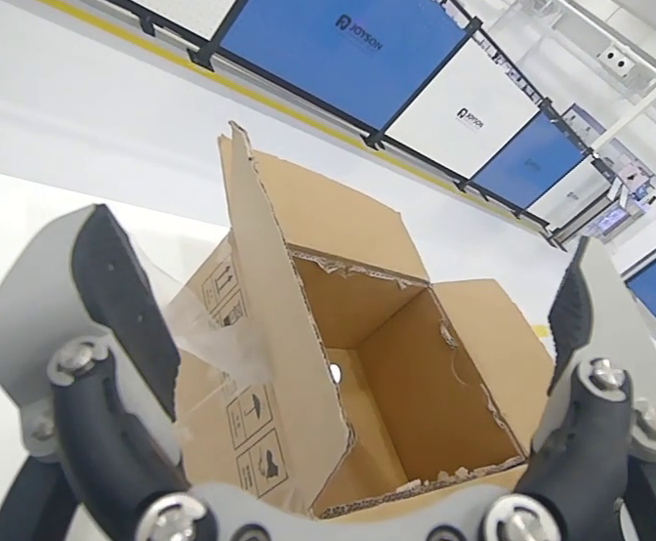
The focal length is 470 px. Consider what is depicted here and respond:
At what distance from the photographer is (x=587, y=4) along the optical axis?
5918mm

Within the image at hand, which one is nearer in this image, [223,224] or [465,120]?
[223,224]

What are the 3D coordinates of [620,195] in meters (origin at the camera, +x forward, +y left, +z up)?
(5.317, -3.495, 0.880)

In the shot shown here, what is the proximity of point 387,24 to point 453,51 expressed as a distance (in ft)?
2.036

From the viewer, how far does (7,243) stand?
446 millimetres

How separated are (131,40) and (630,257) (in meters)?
5.871

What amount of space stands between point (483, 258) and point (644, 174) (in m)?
3.365

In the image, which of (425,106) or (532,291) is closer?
(425,106)

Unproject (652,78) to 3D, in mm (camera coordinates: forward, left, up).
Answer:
(5652, -4296, 2519)

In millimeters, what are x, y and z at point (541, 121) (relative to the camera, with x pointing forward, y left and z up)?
(4041, -1946, 1351)

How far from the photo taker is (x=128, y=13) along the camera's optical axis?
2.221 meters

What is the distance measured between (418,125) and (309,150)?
4.049 feet

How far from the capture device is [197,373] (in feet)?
1.319

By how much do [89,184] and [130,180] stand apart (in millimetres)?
154

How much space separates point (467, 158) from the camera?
412.8 centimetres

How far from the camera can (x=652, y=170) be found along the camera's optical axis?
5.597 m

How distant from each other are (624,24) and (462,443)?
7408mm

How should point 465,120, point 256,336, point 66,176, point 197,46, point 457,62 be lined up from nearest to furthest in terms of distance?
point 256,336 < point 66,176 < point 197,46 < point 457,62 < point 465,120

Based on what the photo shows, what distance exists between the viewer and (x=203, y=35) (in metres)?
2.372

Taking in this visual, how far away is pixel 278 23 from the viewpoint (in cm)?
247.0

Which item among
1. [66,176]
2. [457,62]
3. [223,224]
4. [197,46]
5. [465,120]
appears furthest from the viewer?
[465,120]

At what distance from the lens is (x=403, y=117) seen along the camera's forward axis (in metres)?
3.406

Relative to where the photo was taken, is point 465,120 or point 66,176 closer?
point 66,176
